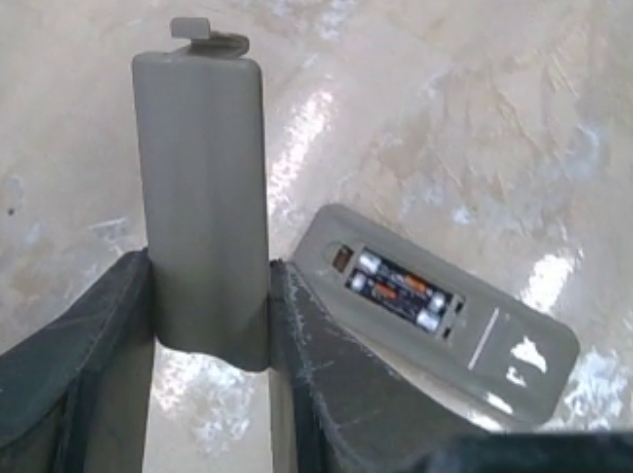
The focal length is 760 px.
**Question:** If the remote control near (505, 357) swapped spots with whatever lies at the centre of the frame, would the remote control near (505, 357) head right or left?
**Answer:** left

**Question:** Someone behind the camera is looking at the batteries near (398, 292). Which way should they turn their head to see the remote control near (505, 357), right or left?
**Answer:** right

